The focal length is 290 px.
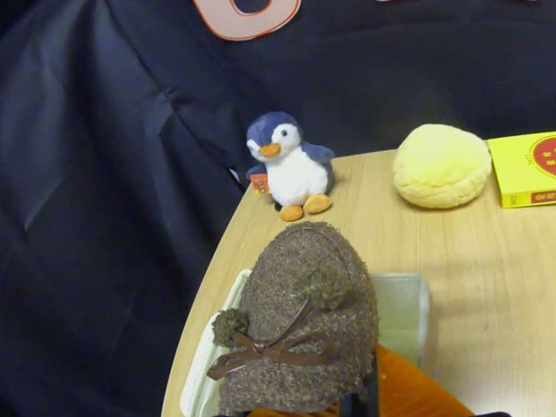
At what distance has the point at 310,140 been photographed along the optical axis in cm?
79.0

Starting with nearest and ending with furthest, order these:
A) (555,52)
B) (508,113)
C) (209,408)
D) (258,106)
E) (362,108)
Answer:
(209,408)
(555,52)
(508,113)
(362,108)
(258,106)

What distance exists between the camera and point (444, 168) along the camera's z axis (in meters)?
0.372

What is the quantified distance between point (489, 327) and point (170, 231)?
2.828 ft

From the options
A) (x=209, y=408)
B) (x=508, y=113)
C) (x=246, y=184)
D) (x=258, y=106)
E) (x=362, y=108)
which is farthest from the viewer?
(x=246, y=184)

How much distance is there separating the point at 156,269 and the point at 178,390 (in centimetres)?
48.2

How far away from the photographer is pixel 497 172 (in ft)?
1.268

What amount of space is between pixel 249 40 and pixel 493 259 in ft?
2.437

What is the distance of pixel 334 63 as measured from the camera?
0.589m

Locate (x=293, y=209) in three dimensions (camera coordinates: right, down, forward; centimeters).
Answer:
(2.9, 0.3, 56.5)

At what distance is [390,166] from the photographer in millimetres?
563

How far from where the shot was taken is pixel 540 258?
0.283 meters

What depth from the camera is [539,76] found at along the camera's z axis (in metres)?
0.371

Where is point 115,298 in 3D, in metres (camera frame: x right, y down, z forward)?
(-0.460, 0.253, 0.672)

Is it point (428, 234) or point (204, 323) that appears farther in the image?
point (204, 323)

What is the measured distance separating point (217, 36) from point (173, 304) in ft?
2.827

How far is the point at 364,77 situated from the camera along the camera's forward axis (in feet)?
1.922

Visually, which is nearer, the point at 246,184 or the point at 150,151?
the point at 150,151

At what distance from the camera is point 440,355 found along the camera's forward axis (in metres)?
0.273

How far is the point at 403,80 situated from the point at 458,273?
1.586ft

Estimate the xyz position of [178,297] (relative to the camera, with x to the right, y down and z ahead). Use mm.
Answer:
(-328, 304, 855)

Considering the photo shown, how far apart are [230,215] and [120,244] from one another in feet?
1.316
